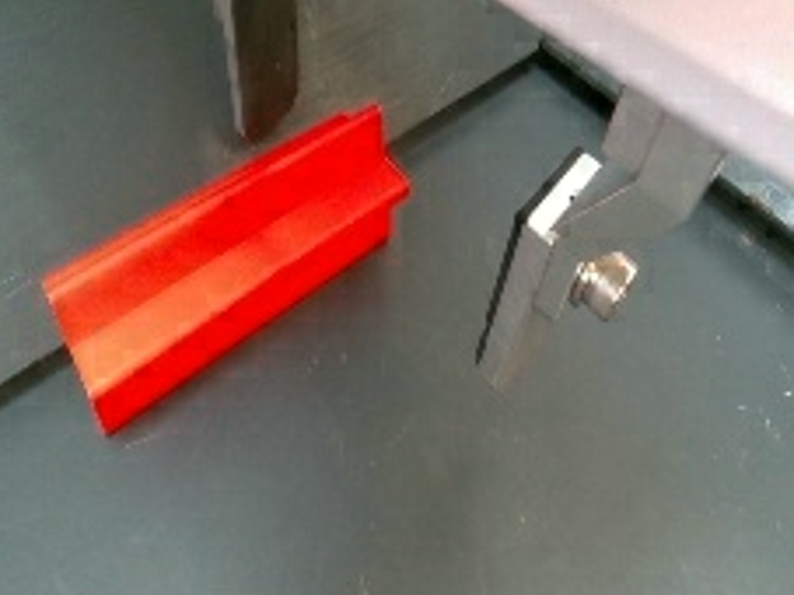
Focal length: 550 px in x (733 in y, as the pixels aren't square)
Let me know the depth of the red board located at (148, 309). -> 14.2 cm
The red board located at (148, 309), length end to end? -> 10.1 cm
